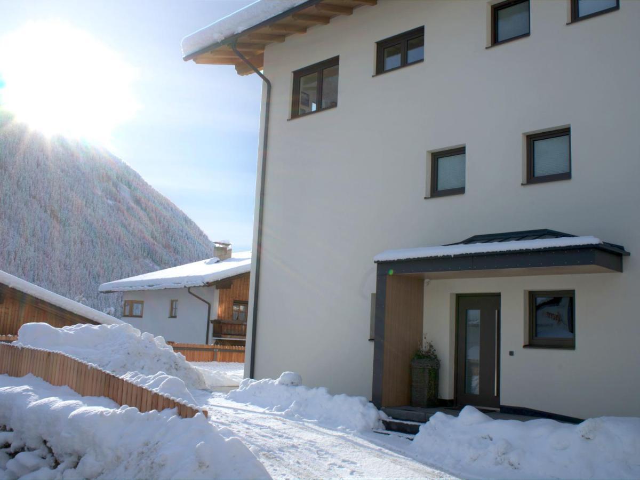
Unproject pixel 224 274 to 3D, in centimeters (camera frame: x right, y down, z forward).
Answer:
(-367, 135, 2431)

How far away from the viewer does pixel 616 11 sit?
923cm

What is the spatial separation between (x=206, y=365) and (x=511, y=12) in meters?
14.1

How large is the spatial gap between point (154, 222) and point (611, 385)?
66382mm

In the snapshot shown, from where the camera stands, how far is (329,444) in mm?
7668

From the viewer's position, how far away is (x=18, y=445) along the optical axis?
24.8 ft

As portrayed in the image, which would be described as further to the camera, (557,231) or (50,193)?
(50,193)

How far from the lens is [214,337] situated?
2466cm

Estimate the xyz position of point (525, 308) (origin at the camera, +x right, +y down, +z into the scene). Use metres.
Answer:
(3.15, 1.05, 9.68)

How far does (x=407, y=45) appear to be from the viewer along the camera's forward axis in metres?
12.4

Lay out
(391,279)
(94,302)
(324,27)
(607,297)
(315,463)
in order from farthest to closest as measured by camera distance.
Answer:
(94,302) → (324,27) → (391,279) → (607,297) → (315,463)

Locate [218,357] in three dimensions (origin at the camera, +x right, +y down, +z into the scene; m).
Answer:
(-3.41, 3.97, 21.30)

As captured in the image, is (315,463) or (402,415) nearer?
(315,463)

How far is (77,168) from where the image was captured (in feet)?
236

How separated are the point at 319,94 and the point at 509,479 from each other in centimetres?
948

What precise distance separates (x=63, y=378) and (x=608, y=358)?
7481 mm

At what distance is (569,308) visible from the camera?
9.30 meters

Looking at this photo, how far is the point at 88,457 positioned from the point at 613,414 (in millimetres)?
6561

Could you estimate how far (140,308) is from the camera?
2827 cm

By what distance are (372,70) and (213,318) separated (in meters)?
14.7

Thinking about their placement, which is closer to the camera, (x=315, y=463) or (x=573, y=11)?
(x=315, y=463)

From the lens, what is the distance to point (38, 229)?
5984 cm

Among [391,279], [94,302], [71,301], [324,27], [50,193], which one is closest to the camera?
[391,279]
